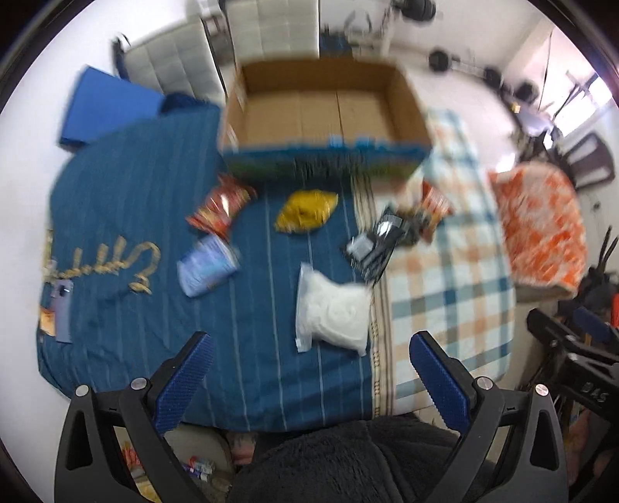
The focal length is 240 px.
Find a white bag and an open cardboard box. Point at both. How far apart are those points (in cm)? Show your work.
White bag: at (332, 314), depth ≈ 33.6 cm
Open cardboard box: at (325, 112), depth ≈ 39.4 cm
Gap across the image ≈ 36.4 cm
Depth gap = 39.4 − 33.6 = 5.8 cm
Distance = √(gap across the image² + depth gap²) = √(36.4² + 5.8²) = 36.9 cm
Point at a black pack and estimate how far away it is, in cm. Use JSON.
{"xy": [373, 244], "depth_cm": 36.8}
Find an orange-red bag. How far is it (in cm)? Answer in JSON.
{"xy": [435, 202], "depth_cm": 37.1}
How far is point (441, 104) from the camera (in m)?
1.30
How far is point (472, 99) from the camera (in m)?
1.37
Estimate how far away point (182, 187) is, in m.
0.37
